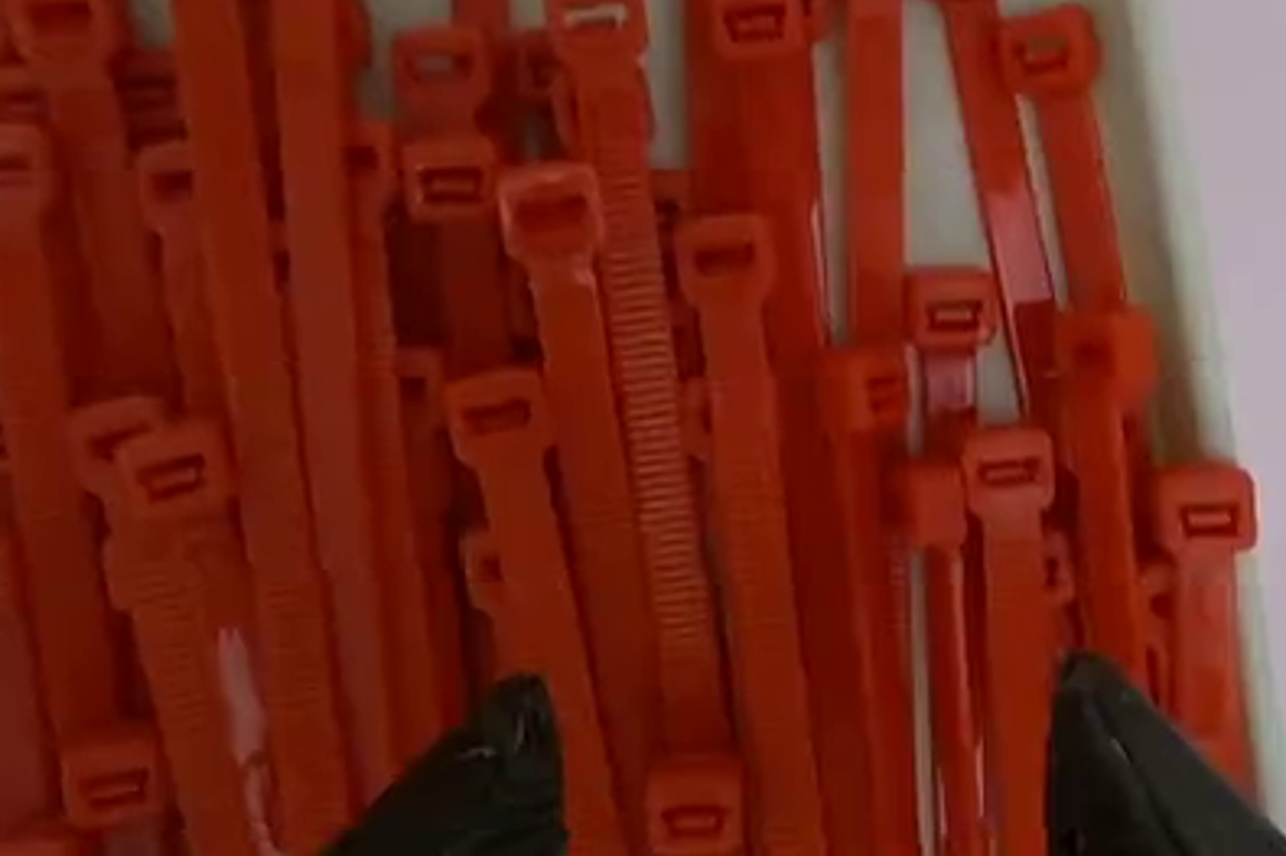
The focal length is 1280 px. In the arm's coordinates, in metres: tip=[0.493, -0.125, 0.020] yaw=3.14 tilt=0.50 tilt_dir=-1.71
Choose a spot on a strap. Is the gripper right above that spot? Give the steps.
Strap: at (496, 411)
Spot straight below the gripper: (785, 627)
Error right in the picture ~ -0.028 m
Error up in the picture ~ 0.022 m
Picture right, in the arm's axes = (cos(yaw), sin(yaw)) = (cos(3.14), sin(3.14)) = (-1.000, 0.002)
Picture up, in the arm's axes = (-sin(yaw), cos(yaw)) = (-0.002, -1.000)
Move = error right * picture right + error up * picture up = -0.028 * (-1.000, 0.002) + 0.022 * (-0.002, -1.000) = (0.028, -0.022) m
New position = tip + move = (0.493, -0.125) + (0.028, -0.022) = (0.521, -0.147) m
Distance to move = sqrt(0.028**2 + (-0.022)**2) = 0.036 m
Lined up (within 0.02 m)? 0.036 >= 0.02, so no
